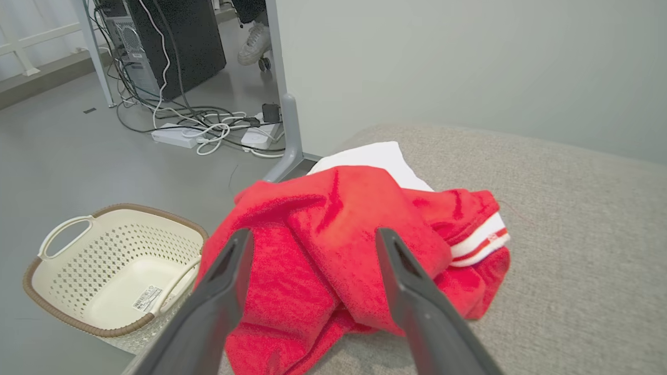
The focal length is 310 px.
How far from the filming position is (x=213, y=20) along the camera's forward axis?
1.51 meters

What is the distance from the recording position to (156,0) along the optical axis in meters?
1.19

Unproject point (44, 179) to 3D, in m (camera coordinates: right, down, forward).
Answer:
(-0.993, -0.031, 0.989)

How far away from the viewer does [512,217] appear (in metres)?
0.23

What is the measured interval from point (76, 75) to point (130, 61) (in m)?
0.80

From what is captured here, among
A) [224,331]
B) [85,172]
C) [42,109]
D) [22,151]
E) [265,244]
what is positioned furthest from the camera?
[42,109]

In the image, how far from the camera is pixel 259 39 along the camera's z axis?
1491 millimetres

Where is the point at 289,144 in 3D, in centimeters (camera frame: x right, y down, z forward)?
(-12.6, -12.0, 87.4)

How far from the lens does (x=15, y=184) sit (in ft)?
3.21

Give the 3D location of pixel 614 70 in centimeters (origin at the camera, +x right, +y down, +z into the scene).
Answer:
(43.3, -18.1, 48.5)

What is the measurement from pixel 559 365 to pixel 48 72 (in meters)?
2.38

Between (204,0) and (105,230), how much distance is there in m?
1.24

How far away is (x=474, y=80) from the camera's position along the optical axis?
0.59 metres

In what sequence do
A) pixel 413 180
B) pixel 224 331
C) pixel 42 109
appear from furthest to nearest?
pixel 42 109 > pixel 413 180 > pixel 224 331

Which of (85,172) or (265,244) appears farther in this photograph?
(85,172)

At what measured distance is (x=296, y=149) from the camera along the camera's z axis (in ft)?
2.89

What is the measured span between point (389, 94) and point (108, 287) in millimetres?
733

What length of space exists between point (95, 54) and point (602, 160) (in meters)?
1.67

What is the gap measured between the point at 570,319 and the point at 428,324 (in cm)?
15.7

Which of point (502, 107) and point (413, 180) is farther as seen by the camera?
point (502, 107)

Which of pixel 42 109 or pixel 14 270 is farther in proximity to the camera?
pixel 42 109

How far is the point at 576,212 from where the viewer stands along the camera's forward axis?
0.24 m

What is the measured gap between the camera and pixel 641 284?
0.18 metres
